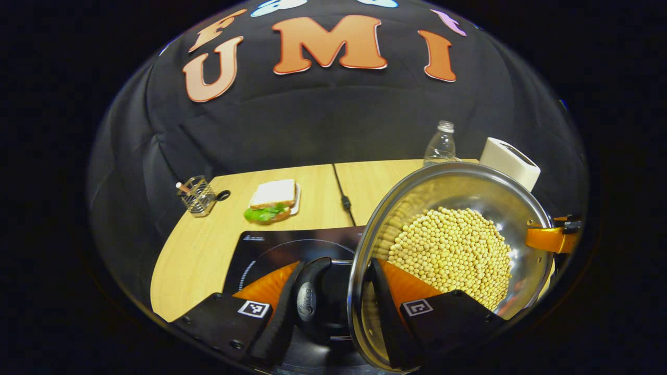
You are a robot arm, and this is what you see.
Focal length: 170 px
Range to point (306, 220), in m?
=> 0.329 m.
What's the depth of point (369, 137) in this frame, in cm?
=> I'd estimate 50.5 cm.
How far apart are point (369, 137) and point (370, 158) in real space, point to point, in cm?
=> 8.4 cm or so.
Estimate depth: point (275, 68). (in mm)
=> It's about 345 mm away.
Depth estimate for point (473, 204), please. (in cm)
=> 16.9 cm, roughly.
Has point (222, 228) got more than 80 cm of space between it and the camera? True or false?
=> false
